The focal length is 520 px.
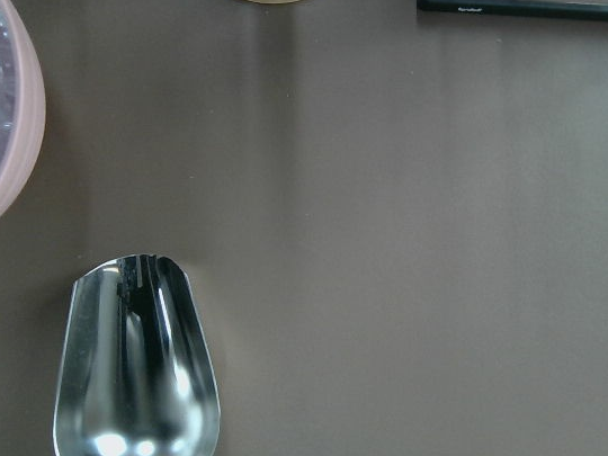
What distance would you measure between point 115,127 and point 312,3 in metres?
0.151

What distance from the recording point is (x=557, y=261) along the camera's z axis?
0.347m

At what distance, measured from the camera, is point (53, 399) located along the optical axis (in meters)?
0.339

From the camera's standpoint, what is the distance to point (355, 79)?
34.0 centimetres

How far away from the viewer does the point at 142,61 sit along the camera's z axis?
0.335 metres

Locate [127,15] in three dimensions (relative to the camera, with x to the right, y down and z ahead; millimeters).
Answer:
(-113, -136, 334)

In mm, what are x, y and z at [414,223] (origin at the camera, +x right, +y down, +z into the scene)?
(74, -3, 344)

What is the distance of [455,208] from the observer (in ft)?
1.130

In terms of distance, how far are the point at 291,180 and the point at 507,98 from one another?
0.154m

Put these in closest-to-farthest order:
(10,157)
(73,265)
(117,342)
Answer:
(10,157), (117,342), (73,265)

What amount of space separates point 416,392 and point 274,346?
3.91 inches

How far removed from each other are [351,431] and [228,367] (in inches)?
3.63

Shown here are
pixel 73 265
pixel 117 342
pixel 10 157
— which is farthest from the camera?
pixel 73 265

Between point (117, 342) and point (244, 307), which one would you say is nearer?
point (117, 342)

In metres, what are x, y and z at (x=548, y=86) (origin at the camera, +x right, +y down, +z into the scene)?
(0.164, -0.095, 0.344)

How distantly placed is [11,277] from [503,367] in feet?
1.072

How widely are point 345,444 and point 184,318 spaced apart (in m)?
0.136

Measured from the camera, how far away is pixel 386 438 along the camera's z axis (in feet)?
1.136

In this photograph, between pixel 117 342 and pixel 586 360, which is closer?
pixel 117 342

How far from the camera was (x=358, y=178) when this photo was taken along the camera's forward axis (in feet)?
1.122

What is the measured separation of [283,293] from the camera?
342 mm

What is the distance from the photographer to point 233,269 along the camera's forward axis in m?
0.341

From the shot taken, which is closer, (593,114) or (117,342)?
(117,342)
